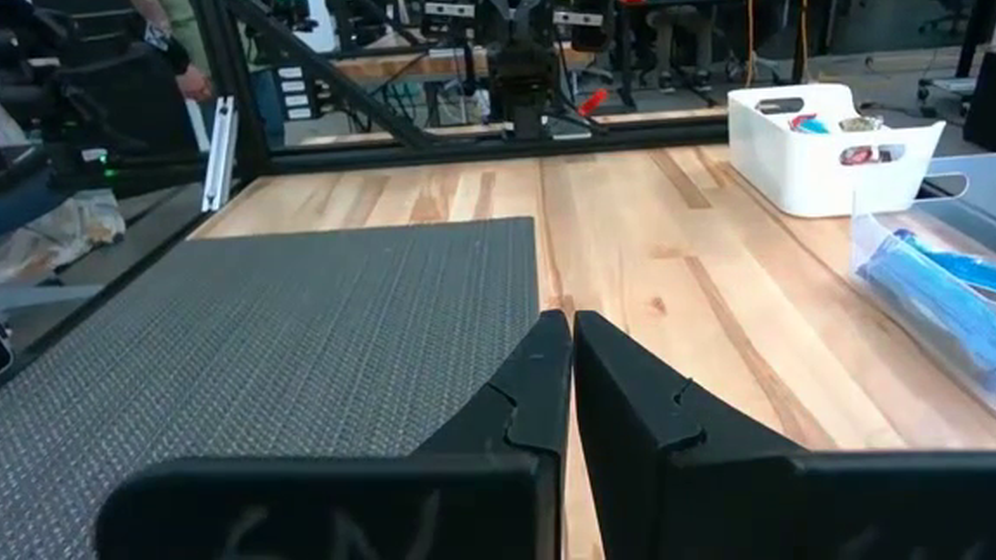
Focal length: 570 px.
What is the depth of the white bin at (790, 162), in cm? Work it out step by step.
Actual size ~ 18.9 cm
Edges: (731, 149), (934, 149)
Apparent size = 934 - 731 = 203 px
Distance = focal length * actual size / apparent size = 570 * 18.9 / 203 = 53.1 cm
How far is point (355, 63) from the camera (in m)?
1.686
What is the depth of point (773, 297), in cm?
40.8
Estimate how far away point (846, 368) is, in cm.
33.4
